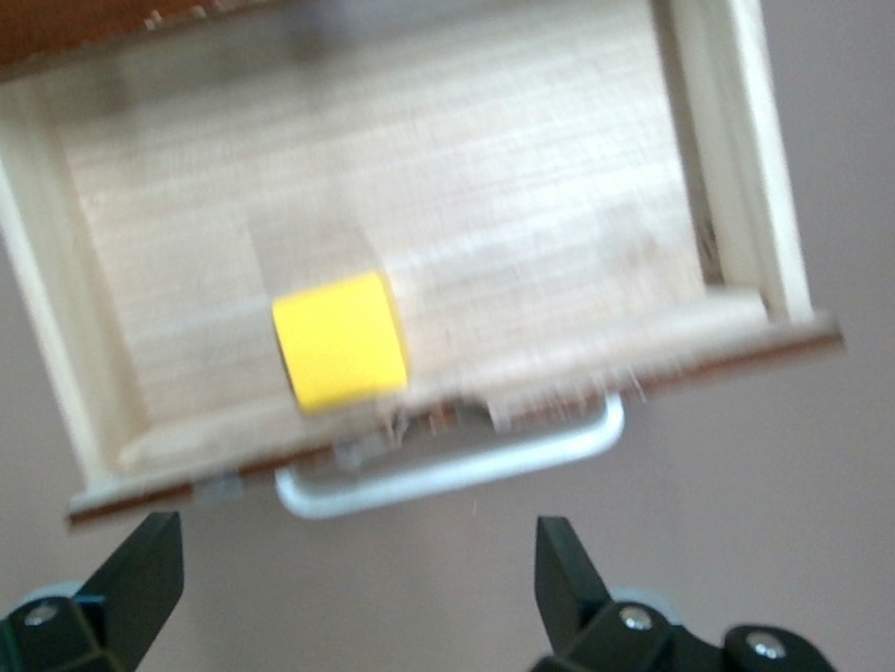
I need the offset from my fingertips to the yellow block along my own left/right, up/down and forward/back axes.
left 1.5 cm, then up 4.2 cm, then forward 9.5 cm

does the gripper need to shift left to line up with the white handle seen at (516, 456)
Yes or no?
no

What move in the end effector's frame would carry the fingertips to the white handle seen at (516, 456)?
right 6.5 cm, then down 2.3 cm, then forward 11.9 cm

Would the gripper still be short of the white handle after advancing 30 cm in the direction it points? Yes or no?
no

